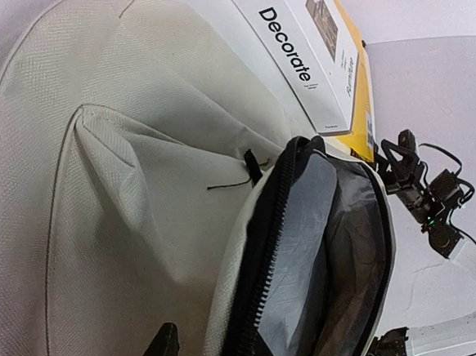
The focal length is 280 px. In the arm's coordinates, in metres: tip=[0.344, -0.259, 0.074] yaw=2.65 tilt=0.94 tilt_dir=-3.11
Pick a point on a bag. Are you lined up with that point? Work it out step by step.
Bag: pixel (121, 205)
Where the gripper would land if it went straight down: (150, 303)
Offset right in the picture ≈ -0.016 m
Offset up in the picture ≈ 0.046 m
Picture right, in the arm's axes = (cos(yaw), sin(yaw)) = (cos(2.65), sin(2.65)) = (-0.882, 0.472)
Picture up, in the arm's axes = (-sin(yaw), cos(yaw)) = (-0.472, -0.882)
Move = offset right · picture right + offset up · picture up = -0.016 · (-0.882, 0.472) + 0.046 · (-0.472, -0.882) = (-0.008, -0.048) m
Goal = tip + move = (0.344, -0.259) + (-0.008, -0.048) = (0.336, -0.307) m
Length of the move = √((-0.008)² + (-0.048)²) = 0.049 m
Lined up (within 0.02 m)? 0.049 ≥ 0.02, so no
